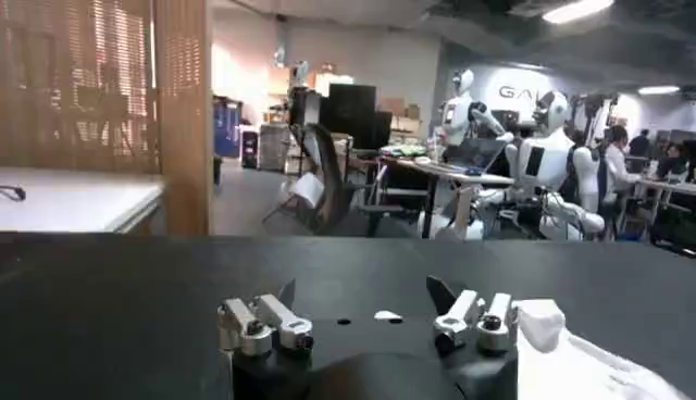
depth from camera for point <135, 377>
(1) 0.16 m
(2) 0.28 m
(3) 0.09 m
(2) 0.28 m

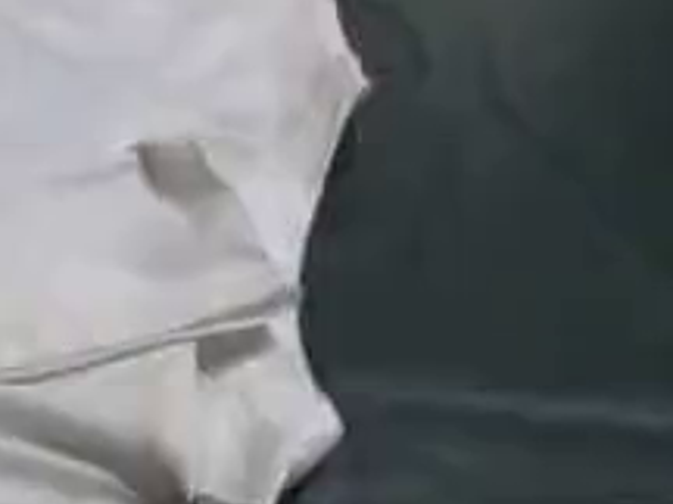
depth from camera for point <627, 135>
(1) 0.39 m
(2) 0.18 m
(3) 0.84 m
(1) 0.39 m

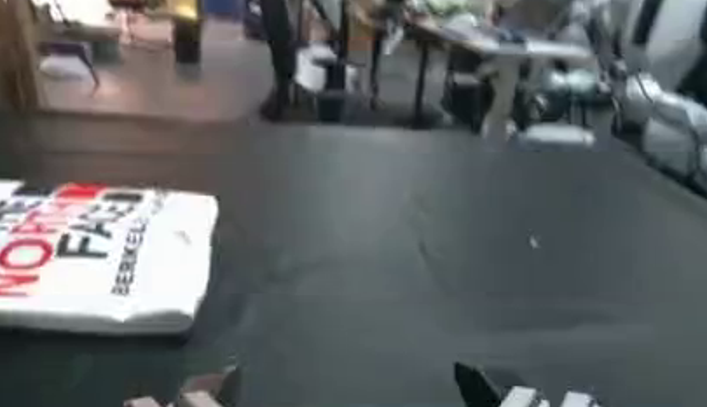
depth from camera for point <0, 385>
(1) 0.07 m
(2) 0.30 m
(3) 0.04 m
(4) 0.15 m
(2) 0.30 m

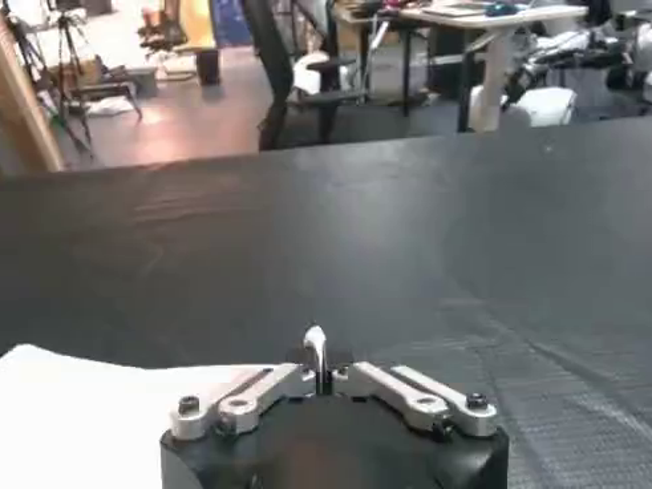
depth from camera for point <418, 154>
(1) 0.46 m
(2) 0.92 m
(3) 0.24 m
(1) 0.46 m

